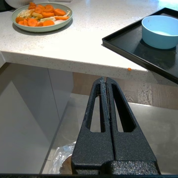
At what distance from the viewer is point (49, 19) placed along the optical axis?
518 mm

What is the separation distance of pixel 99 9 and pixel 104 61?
0.346 metres

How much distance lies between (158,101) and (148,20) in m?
1.040

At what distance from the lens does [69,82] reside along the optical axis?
1174mm

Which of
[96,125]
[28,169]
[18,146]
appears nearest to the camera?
[18,146]

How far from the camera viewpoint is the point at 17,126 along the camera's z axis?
0.597 meters

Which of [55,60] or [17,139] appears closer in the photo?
[55,60]

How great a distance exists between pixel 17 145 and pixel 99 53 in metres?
0.469

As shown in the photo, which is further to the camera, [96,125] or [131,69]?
[96,125]

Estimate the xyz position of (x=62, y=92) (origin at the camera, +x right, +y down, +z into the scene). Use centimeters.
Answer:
(-17.5, 2.3, 104.0)

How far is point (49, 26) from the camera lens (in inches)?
18.66

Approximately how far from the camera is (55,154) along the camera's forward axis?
730 millimetres

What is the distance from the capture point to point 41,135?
838mm

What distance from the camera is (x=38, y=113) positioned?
29.76 inches

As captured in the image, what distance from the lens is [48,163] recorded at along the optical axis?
101.4cm

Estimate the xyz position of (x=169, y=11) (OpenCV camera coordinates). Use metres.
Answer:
(0.301, -0.288, 0.600)

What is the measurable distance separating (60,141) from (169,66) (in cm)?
92.4

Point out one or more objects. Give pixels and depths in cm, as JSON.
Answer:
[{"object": "dish", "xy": [164, 30], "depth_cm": 47.5}]
